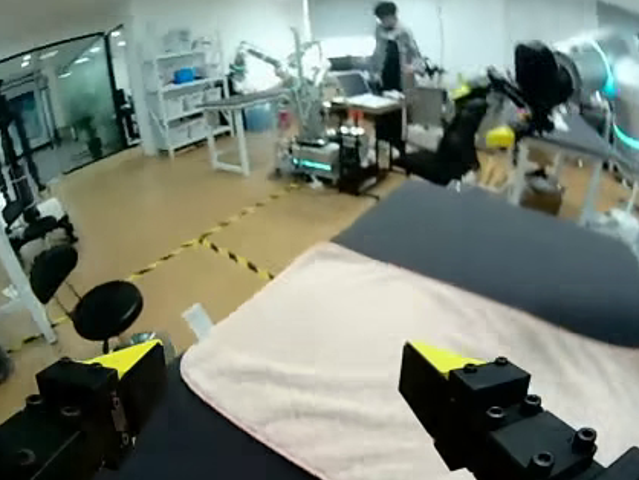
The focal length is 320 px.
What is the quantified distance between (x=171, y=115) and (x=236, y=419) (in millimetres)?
3933

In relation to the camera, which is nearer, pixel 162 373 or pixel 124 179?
pixel 162 373

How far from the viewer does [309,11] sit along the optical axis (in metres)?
4.39

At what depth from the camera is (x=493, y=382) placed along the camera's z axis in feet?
0.25

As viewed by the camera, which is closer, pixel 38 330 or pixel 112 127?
pixel 38 330

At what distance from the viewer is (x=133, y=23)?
2.60m

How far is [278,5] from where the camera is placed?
3.92m

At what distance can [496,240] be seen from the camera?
1.919 ft

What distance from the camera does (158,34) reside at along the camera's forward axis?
2871 millimetres

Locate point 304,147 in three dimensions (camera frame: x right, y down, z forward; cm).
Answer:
(-11.3, -77.6, 264.8)

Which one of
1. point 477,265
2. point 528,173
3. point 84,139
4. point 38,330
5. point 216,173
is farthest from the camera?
point 84,139

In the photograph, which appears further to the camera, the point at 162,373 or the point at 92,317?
the point at 92,317

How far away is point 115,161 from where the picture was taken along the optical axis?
365.3 centimetres

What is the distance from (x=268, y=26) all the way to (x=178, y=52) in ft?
5.10

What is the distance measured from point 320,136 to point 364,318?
99.18 inches

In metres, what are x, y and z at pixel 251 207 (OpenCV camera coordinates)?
(-0.508, -0.246, 2.386)

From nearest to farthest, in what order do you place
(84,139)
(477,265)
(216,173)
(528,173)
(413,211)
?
(477,265)
(413,211)
(528,173)
(216,173)
(84,139)

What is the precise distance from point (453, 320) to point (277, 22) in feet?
16.43

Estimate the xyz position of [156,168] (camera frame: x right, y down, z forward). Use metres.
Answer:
(-1.813, -0.794, 3.245)

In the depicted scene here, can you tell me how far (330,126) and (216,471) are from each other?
10.362 ft

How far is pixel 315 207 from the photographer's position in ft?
7.74

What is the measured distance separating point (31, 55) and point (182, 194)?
310.1 centimetres

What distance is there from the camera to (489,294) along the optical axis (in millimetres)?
459
